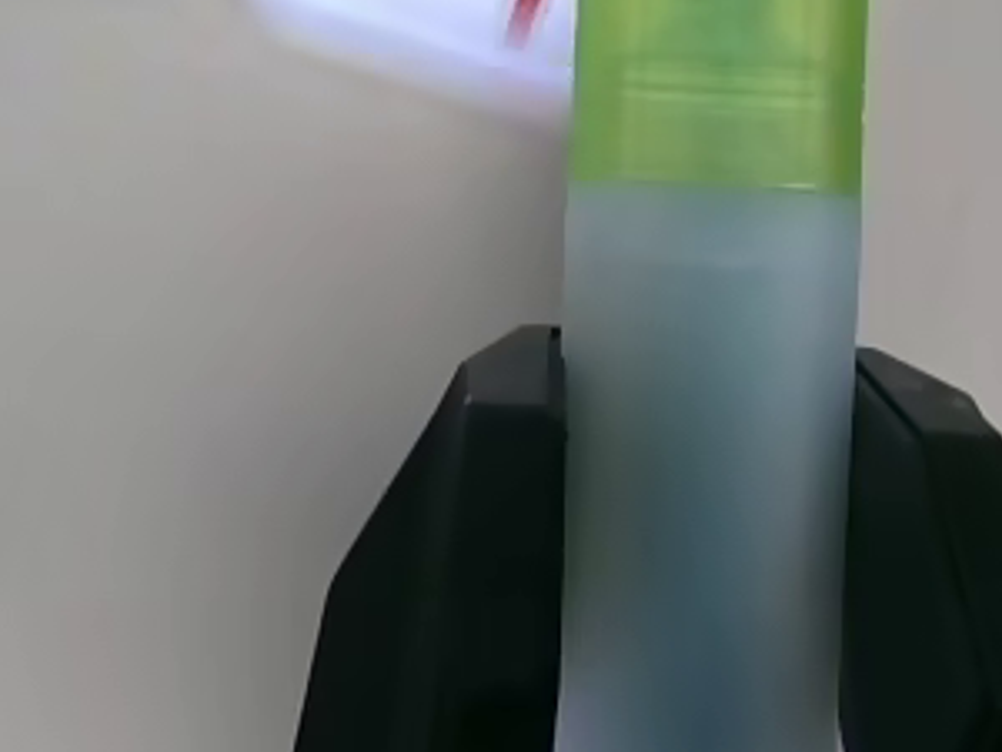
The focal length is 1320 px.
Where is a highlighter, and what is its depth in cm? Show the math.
Position in the image: (719, 369)
Edge pixels: (564, 340), (854, 352)
Span in the image = sqrt((854 - 564)**2 + (352 - 340)**2) = 290 px
Actual span ~ 2.5 cm
Distance from the camera = focal length * actual span / span in the image = 1320 * 2.5 / 290 = 11.4 cm
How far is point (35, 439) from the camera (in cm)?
18.4
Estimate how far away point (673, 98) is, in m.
0.108
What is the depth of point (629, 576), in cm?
10.8
